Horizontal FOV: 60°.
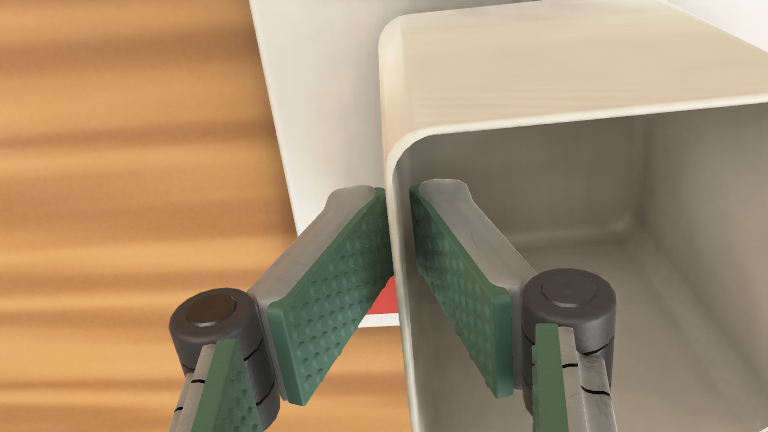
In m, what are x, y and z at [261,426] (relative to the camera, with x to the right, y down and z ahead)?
(-0.023, 0.039, 0.124)

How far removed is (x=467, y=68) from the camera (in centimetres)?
15.0

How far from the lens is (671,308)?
206 millimetres

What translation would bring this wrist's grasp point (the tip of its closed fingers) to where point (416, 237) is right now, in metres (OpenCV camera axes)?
(0.004, -0.002, 0.002)

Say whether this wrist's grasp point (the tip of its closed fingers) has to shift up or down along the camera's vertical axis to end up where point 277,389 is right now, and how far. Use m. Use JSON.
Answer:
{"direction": "down", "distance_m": 0.028}

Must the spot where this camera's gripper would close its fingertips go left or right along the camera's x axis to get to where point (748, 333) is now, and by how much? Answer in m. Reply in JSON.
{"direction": "right", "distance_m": 0.089}

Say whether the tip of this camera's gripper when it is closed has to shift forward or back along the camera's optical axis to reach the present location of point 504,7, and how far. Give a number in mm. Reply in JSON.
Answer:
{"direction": "forward", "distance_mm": 42}

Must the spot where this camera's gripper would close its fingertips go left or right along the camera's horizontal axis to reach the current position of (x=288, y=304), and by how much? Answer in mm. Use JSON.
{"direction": "left", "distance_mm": 22}

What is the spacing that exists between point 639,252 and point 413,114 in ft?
0.450

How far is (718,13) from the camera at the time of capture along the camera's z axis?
210mm

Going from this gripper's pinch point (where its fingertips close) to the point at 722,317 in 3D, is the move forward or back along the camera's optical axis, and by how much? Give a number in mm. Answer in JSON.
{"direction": "forward", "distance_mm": 25}

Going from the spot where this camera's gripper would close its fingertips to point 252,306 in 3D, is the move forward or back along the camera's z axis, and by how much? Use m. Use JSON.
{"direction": "back", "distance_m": 0.037}

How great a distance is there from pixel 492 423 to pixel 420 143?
9.8cm

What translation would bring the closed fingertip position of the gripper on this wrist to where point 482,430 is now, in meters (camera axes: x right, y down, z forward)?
(0.021, 0.048, 0.013)

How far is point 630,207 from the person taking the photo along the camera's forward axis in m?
0.241

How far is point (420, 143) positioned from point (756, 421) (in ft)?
0.418

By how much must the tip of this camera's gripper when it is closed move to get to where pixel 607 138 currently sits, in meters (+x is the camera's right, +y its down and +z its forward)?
(0.073, -0.034, 0.071)

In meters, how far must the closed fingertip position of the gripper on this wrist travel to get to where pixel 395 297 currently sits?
0.113

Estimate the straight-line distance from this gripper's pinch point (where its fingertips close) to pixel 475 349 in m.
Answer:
0.035

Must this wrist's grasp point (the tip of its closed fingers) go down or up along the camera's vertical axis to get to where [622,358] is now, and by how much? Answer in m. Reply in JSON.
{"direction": "down", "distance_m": 0.034}
